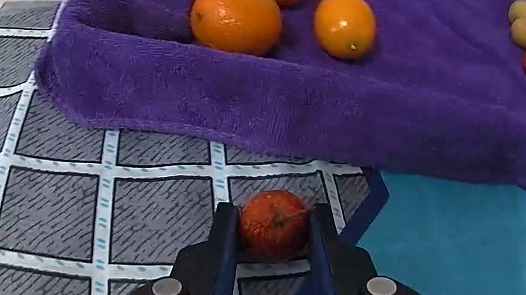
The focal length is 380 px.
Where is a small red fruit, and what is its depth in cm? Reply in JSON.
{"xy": [276, 217], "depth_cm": 11.2}
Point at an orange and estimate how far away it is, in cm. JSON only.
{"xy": [234, 17], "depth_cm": 15.7}
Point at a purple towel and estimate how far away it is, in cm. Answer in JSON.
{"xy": [442, 99], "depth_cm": 13.4}
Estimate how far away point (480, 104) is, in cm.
13.7
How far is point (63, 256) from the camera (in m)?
0.11
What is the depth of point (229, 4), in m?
0.16
